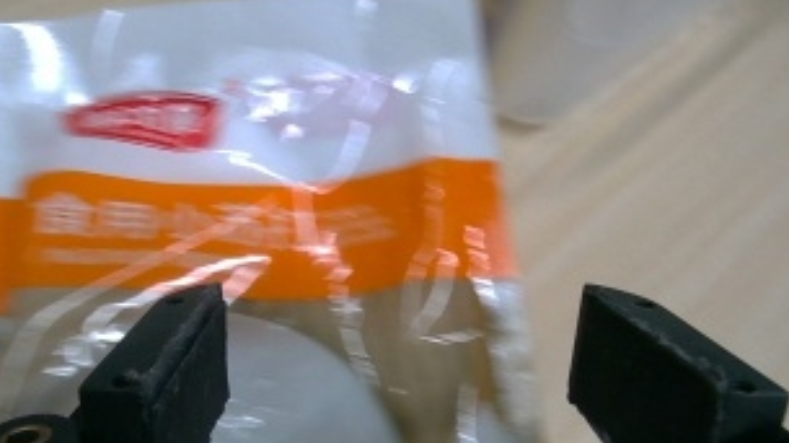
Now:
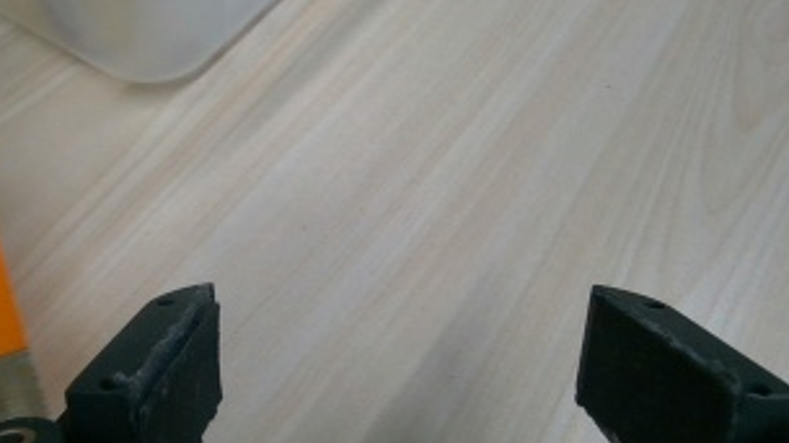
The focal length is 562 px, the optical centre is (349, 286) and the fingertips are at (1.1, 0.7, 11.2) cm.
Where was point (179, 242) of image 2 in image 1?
[540, 241]
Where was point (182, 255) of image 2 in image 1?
[541, 251]
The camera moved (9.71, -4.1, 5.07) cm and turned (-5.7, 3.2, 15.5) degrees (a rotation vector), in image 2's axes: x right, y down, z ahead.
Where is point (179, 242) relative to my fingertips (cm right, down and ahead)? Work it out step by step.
Same point in image 1: (540, 241)
Lens distortion: small
With the camera's turn undone = (540, 241) rotated by (5.7, -3.2, -15.5) degrees = (483, 140)
Parallax in x = 483 - 179 = 304 px
Pixels from centre = 483 - 349 = 134 px
Depth = (focal length × move right - pixels from centre × move ahead) / parallax = (562 × 9.71 - 134 × 5.07) / 304 = (5457.02 - 679.38) / 304 = 4777.64 / 304 = 15.7 cm
Right of the camera = (x - centre x) × depth / focal length = (179 - 349) × 15.7 / 562 = -4.7 cm
Down from the camera = (y - centre y) × depth / focal length = (242 - 286) × 15.7 / 562 = -1.2 cm
From the fingertips = (right, down, depth) - fingertips = (-4.7, -1.2, 15.7) - (1.1, 0.7, 11.2) = (-5.8, -1.9, 4.5) cm
Is that point where the fingertips would close? no
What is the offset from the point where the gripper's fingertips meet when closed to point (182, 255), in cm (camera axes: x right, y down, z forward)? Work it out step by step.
Same point in image 1: (541, 251)
Lens distortion: small
With the camera's turn undone = (541, 251) rotated by (5.7, -3.2, -15.5) degrees = (486, 150)
Parallax in x = 486 - 182 = 304 px
Pixels from centre = 486 - 349 = 137 px
Depth = (focal length × move right - pixels from centre × move ahead) / parallax = (562 × 9.71 - 137 × 5.07) / 304 = (5457.02 - 694.59) / 304 = 4762.43 / 304 = 15.7 cm
Right of the camera = (x - centre x) × depth / focal length = (182 - 349) × 15.7 / 562 = -4.7 cm
Down from the camera = (y - centre y) × depth / focal length = (255 - 286) × 15.7 / 562 = -0.9 cm
From the fingertips = (right, down, depth) - fingertips = (-4.7, -0.9, 15.7) - (1.1, 0.7, 11.2) = (-5.8, -1.6, 4.5) cm
Is that point where the fingertips would close? no
